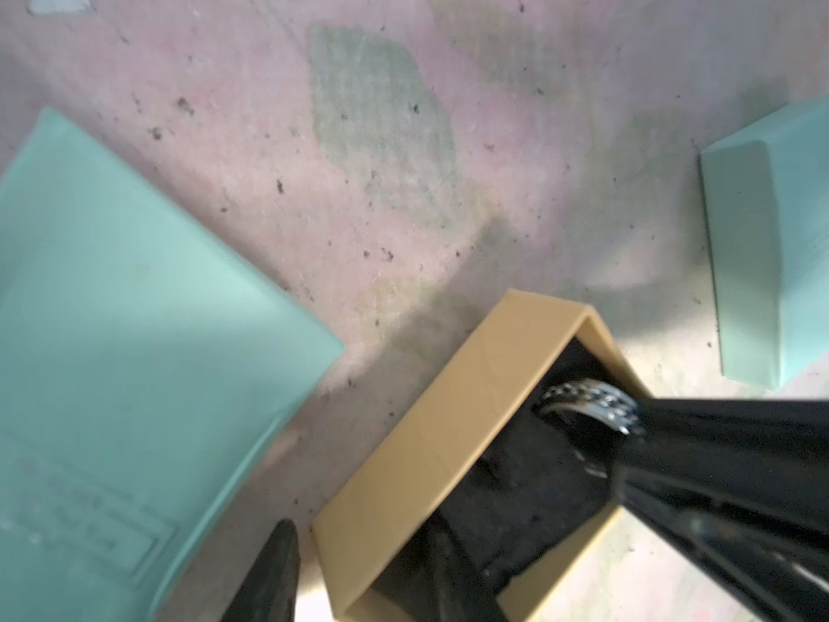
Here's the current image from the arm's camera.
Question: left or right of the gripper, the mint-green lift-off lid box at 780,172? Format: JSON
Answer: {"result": "right"}

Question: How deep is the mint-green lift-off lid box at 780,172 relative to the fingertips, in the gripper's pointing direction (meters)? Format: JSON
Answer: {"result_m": 0.053}

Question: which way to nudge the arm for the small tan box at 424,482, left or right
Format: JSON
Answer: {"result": "right"}

